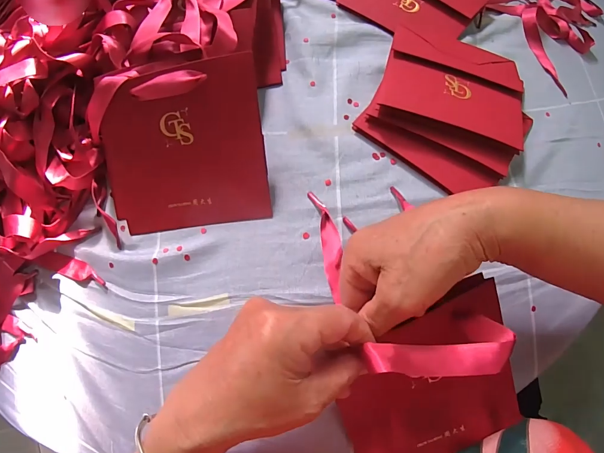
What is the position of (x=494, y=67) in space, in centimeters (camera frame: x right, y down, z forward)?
(19.3, -17.0, 31.8)

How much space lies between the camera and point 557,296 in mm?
271

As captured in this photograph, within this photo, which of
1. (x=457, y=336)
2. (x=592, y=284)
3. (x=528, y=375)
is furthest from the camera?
(x=528, y=375)

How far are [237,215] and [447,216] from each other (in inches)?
7.17

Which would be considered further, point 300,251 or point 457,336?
point 300,251

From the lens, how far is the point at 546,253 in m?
0.172

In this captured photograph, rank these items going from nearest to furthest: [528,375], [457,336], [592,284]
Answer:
[592,284]
[457,336]
[528,375]

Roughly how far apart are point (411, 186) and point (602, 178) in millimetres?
226

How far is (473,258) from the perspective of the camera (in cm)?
18.3

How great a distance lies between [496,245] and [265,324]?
0.423 feet

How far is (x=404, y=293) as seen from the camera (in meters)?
0.186

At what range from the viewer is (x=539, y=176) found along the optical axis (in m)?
0.298

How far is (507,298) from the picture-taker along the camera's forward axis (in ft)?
0.908

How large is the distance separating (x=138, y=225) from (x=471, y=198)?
27.7cm

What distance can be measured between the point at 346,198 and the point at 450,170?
0.315 ft

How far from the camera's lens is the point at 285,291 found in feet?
0.962

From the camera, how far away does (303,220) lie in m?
0.308

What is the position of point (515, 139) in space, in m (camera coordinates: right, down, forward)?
(0.189, -0.082, 0.284)

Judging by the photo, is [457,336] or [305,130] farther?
[305,130]

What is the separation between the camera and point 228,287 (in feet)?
0.984

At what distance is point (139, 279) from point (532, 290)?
1.147ft

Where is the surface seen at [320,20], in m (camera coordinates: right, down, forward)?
(0.015, -0.234, 0.371)

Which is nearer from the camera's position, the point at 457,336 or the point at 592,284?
the point at 592,284
